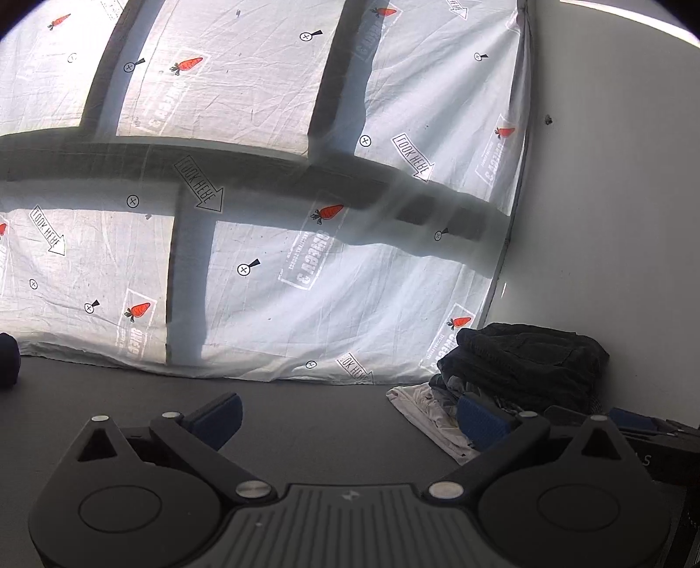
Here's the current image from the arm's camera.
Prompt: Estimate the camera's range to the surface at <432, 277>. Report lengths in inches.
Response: About 32.2 inches

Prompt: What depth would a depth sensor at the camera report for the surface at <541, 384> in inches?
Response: About 19.4 inches

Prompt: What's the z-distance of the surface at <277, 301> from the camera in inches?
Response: About 27.8 inches

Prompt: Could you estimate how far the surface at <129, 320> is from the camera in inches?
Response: About 23.9 inches

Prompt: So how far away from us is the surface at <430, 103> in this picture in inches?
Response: About 25.4 inches

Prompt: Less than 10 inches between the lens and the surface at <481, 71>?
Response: No

